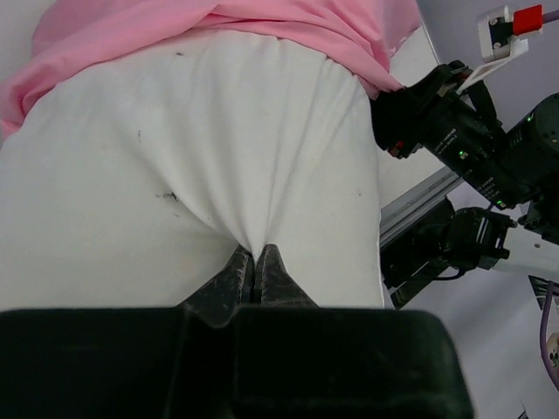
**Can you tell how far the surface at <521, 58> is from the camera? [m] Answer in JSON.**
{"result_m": 0.589}

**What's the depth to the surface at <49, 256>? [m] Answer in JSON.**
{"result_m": 0.139}

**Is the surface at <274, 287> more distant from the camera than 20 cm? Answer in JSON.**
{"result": false}

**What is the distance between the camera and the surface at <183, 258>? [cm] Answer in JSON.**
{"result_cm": 14.4}

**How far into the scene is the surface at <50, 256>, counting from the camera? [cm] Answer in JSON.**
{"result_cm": 13.9}

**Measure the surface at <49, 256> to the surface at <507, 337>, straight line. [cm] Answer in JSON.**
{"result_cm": 83.6}

